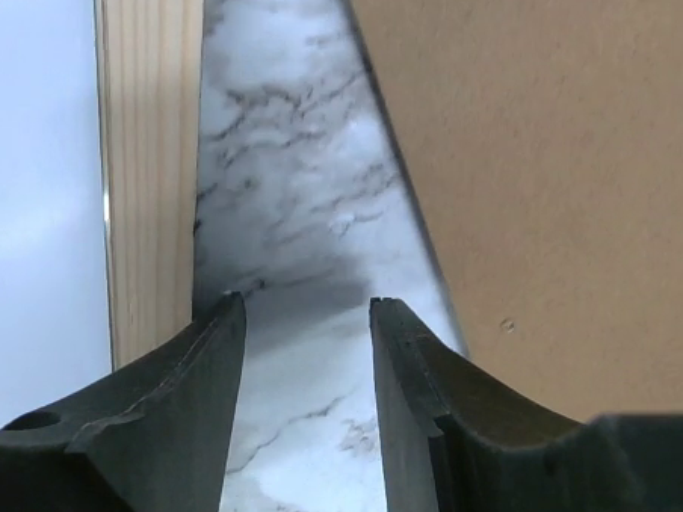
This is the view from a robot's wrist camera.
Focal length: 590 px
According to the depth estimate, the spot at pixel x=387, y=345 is 11 cm from the camera.
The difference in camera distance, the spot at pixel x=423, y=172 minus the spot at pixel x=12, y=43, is 3 cm.
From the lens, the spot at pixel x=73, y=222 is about 13 cm away.
